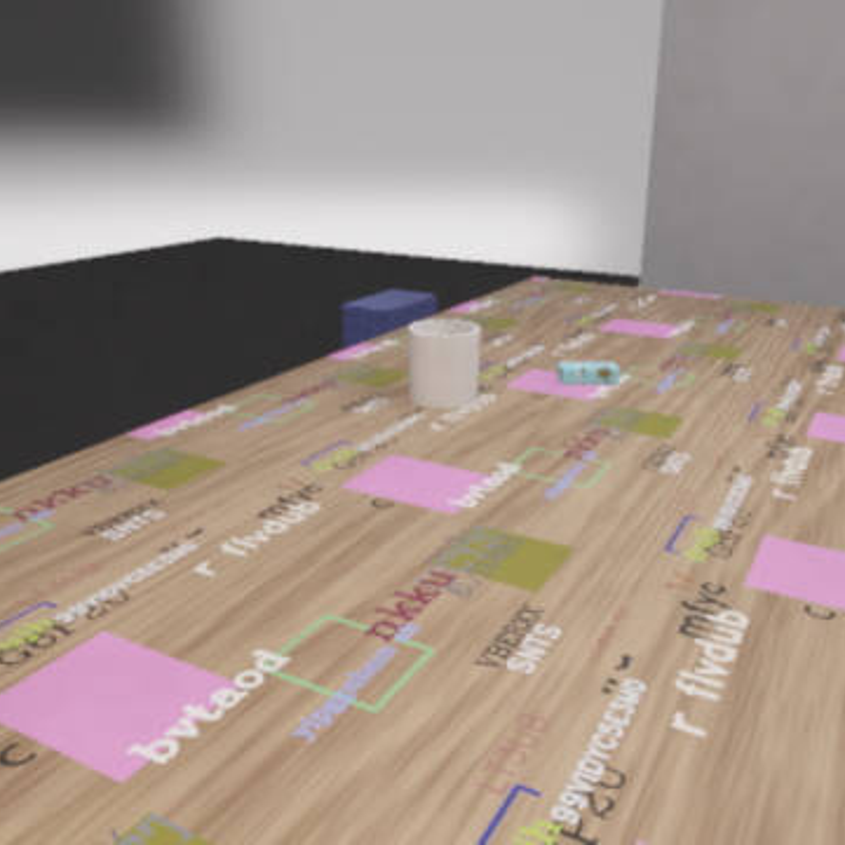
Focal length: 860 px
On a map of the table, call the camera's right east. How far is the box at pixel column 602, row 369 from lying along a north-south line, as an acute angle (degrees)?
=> 89
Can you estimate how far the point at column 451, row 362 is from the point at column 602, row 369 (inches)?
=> 7.8
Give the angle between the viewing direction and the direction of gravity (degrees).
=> 70
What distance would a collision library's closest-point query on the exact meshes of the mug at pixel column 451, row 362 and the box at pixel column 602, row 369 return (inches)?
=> 4.3
